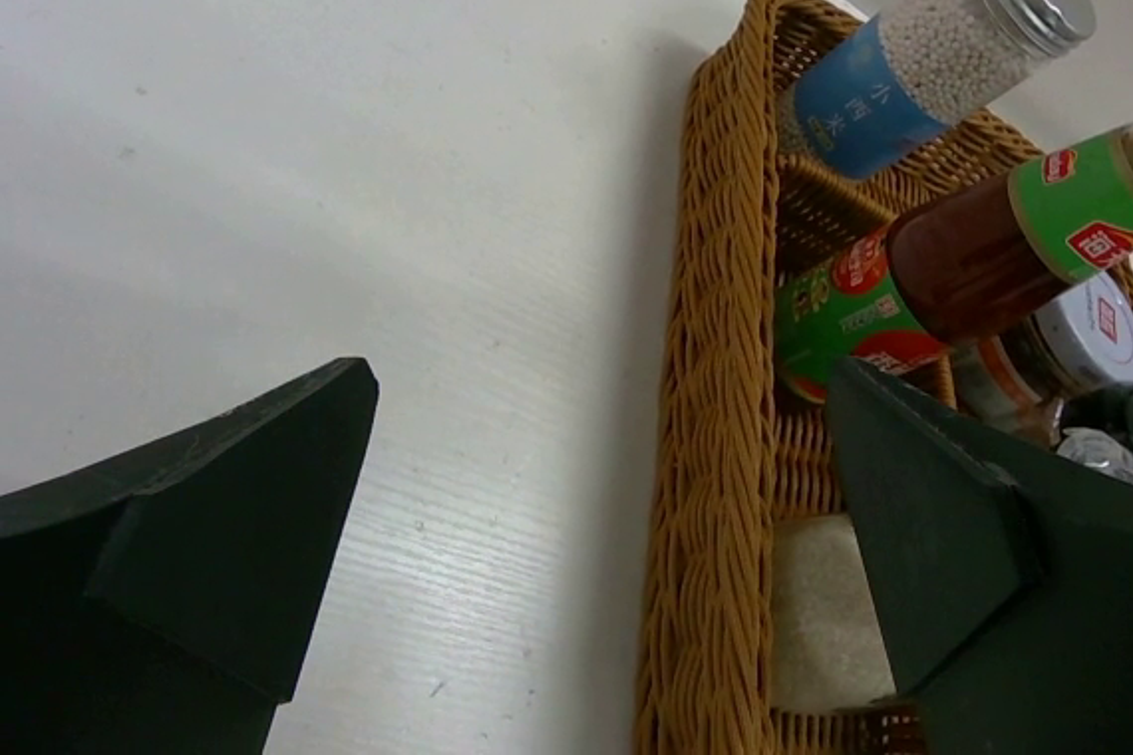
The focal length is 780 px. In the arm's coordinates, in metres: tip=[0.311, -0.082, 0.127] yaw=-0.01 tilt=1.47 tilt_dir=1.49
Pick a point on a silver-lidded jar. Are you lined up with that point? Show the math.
Silver-lidded jar: at (1004, 8)
Where the gripper would land if lowered vertically: (392, 520)
Gap right in the picture ≈ 0.148 m
Gap up in the picture ≈ 0.172 m
Picture right, in the arm's axes = (cos(yaw), sin(yaw)) = (cos(-0.01), sin(-0.01)) = (1.000, -0.010)
Picture up, in the arm's axes = (-sin(yaw), cos(yaw)) = (0.010, 1.000)
Move = gap right × picture right + gap up × picture up = 0.148 × (1.000, -0.010) + 0.172 × (0.010, 1.000) = (0.150, 0.171) m
New position = tip + move = (0.311, -0.082) + (0.150, 0.171) = (0.461, 0.089) m
Distance to move = √(0.150² + 0.171²) = 0.227 m
Lined up (within 0.02 m)? 0.227 ≥ 0.02, so no
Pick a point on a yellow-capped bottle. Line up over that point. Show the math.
Yellow-capped bottle: at (969, 263)
Where the gripper would land if lowered vertically: (392, 520)
Gap right in the picture ≈ 0.135 m
Gap up in the picture ≈ 0.074 m
Picture right, in the arm's axes = (cos(yaw), sin(yaw)) = (cos(-0.01), sin(-0.01)) = (1.000, -0.010)
Picture up, in the arm's axes = (-sin(yaw), cos(yaw)) = (0.010, 1.000)
Move = gap right × picture right + gap up × picture up = 0.135 × (1.000, -0.010) + 0.074 × (0.010, 1.000) = (0.136, 0.073) m
New position = tip + move = (0.311, -0.082) + (0.136, 0.073) = (0.447, -0.009) m
Distance to move = √(0.136² + 0.073²) = 0.154 m
Already lined up (within 0.02 m)? 0.154 ≥ 0.02, so no
